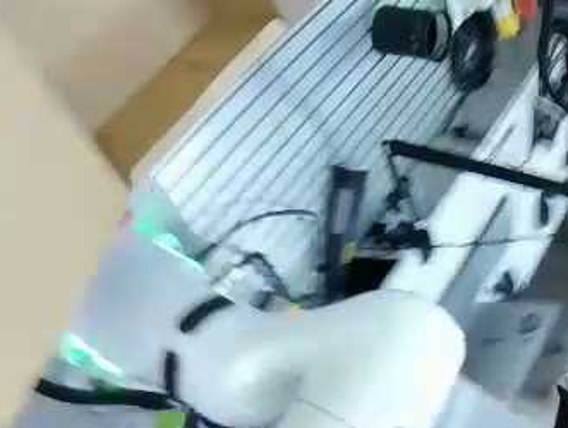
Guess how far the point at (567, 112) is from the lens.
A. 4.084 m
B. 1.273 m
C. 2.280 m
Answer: B.
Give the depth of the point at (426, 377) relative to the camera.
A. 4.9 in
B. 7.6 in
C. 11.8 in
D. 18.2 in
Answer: D.
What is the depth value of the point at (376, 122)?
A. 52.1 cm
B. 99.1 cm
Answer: B.
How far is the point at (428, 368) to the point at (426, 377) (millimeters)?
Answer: 7 mm
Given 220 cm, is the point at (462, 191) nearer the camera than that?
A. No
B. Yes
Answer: B.
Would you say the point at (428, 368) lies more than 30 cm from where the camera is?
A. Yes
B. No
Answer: A.
